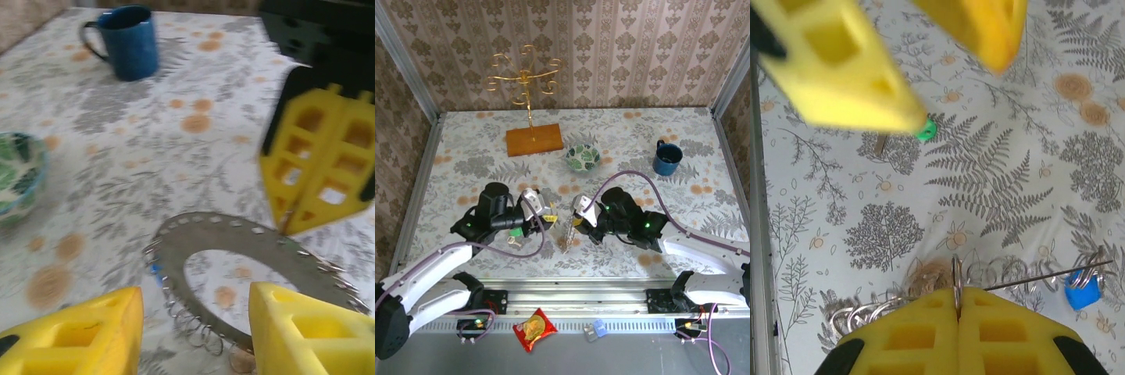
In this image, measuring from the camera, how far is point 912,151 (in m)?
0.290

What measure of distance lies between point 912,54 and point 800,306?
0.284 metres

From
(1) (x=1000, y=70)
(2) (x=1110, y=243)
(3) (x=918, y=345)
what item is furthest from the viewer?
(2) (x=1110, y=243)

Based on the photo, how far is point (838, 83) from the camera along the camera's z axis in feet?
0.236

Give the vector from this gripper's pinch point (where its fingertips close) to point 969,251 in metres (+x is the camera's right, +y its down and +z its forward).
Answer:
(0.019, 0.015, 0.147)

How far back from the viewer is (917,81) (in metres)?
0.335

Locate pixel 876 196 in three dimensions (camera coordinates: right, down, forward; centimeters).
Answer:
(-5.3, 0.8, 26.9)

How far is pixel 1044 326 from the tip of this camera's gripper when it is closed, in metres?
0.033

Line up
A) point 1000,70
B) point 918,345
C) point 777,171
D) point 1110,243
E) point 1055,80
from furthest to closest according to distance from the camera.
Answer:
point 1055,80, point 777,171, point 1110,243, point 1000,70, point 918,345

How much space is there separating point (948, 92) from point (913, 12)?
15.3 cm

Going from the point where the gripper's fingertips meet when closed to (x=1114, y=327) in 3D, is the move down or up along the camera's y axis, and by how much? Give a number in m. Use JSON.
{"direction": "down", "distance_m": 0.064}

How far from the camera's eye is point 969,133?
0.296 metres

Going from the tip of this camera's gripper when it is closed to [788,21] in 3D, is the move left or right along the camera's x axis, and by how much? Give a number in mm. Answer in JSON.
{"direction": "left", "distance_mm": 38}

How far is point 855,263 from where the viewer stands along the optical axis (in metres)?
0.241

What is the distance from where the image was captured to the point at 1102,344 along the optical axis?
20.2 cm

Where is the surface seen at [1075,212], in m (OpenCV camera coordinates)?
(0.116, 0.021, 0.250)

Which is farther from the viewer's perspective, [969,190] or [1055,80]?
[1055,80]

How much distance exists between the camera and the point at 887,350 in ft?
0.202

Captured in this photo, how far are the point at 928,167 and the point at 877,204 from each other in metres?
0.056

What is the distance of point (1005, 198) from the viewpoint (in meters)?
0.260

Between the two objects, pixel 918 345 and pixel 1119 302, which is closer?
pixel 918 345

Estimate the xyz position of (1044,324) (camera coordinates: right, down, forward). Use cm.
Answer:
(2.4, 3.1, 6.7)

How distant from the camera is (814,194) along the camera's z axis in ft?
0.896

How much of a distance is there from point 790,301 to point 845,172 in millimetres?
114

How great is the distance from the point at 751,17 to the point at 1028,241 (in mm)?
223

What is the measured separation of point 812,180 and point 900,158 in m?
0.082

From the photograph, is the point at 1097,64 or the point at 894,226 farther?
the point at 1097,64
